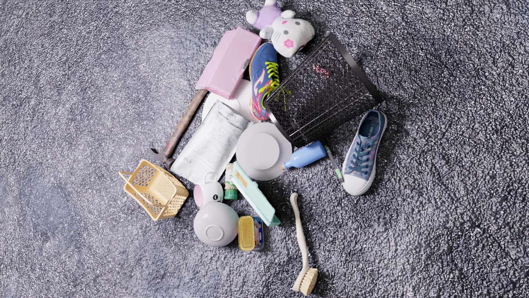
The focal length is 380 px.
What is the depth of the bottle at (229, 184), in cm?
115.5
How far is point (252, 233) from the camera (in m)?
1.057
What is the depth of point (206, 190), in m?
1.108
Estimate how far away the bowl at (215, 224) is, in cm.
109.6
